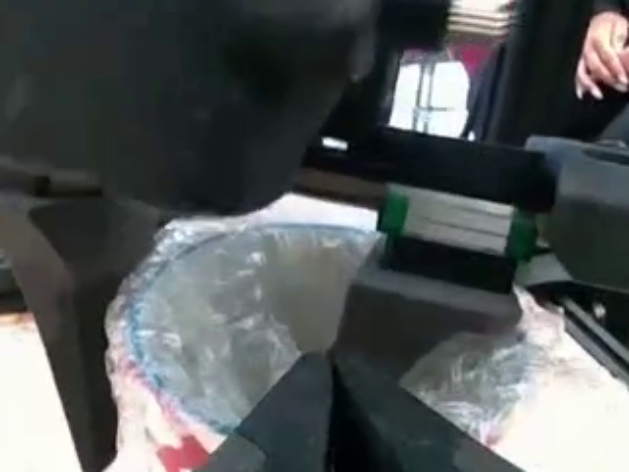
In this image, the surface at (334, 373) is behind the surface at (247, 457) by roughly 2.9 centimetres.
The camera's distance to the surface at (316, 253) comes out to 13.9 centimetres.
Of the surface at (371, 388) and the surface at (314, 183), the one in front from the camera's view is the surface at (371, 388).
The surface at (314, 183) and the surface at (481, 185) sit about 3.5 centimetres from each other.
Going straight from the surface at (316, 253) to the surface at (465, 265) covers 3.3 centimetres.
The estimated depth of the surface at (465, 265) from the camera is 12.4 centimetres.
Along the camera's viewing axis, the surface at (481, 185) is 13.6 centimetres out.
